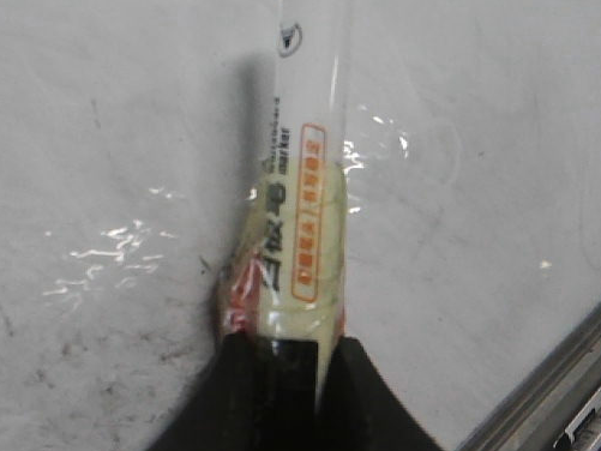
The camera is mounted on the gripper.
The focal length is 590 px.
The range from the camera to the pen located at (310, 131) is 10.4 centimetres.
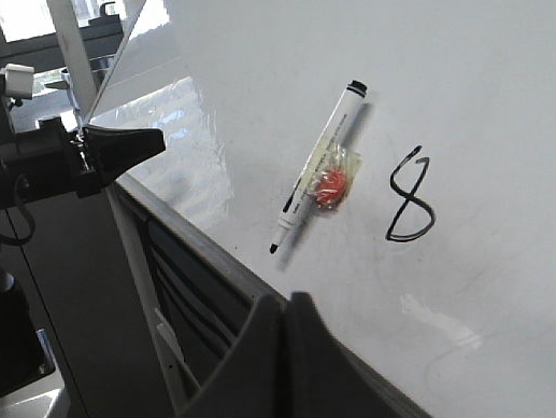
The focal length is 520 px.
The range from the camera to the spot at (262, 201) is 46.1 centimetres.
